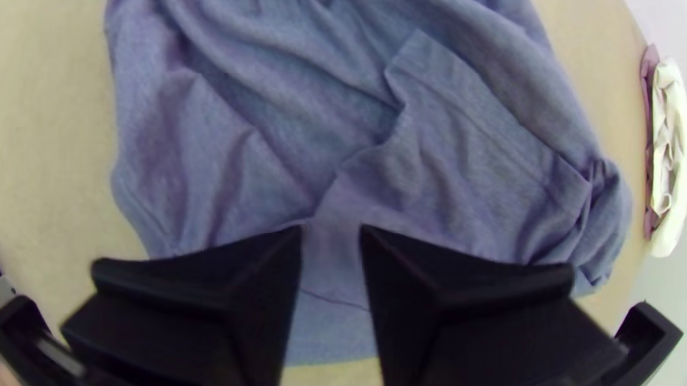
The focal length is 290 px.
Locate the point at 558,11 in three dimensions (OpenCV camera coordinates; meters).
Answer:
(0.202, -0.157, 0.165)

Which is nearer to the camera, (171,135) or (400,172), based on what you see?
(171,135)

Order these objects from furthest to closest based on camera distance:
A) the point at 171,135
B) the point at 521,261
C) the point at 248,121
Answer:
1. the point at 521,261
2. the point at 248,121
3. the point at 171,135

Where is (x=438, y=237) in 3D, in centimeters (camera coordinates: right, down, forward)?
(5.6, 2.7, 16.1)

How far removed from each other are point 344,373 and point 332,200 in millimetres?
146

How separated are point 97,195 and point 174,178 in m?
0.074

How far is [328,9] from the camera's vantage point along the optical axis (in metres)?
0.126

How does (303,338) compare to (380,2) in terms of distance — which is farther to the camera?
(303,338)

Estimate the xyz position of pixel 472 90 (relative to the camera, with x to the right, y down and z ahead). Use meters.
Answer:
(0.070, -0.054, 0.136)

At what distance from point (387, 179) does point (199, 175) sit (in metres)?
0.096

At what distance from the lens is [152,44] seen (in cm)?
9.9

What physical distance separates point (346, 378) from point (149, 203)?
185mm

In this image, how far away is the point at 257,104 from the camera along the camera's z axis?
138 millimetres

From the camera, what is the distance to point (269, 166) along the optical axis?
13.9 cm

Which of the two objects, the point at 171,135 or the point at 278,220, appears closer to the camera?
the point at 171,135

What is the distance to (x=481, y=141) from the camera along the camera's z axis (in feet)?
0.494

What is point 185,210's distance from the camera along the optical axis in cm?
13.1

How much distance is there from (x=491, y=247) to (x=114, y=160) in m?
0.240

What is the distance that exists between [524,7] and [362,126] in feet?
0.417

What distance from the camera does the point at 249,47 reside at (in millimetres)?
131

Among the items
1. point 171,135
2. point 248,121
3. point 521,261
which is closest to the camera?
point 171,135

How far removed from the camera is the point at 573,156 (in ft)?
0.453

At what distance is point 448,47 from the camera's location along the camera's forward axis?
125 mm
